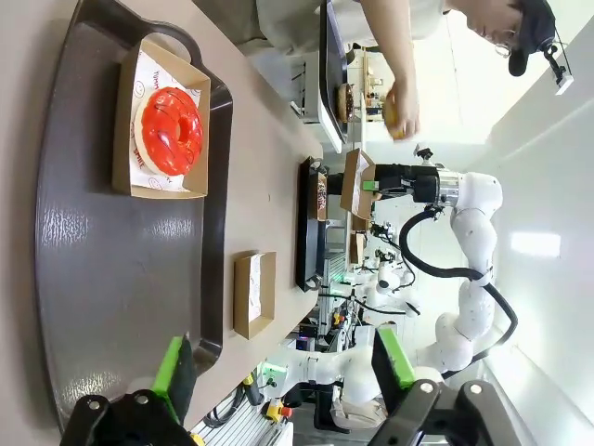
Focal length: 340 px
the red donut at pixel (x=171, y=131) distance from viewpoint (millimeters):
309
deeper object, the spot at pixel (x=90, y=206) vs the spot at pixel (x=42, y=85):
spot at pixel (x=90, y=206)
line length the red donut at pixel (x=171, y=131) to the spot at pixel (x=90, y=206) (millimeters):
107
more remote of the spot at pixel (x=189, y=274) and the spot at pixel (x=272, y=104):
spot at pixel (x=272, y=104)
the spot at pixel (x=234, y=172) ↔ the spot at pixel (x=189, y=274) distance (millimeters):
206
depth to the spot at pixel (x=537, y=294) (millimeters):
2602
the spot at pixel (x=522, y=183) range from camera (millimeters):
3023
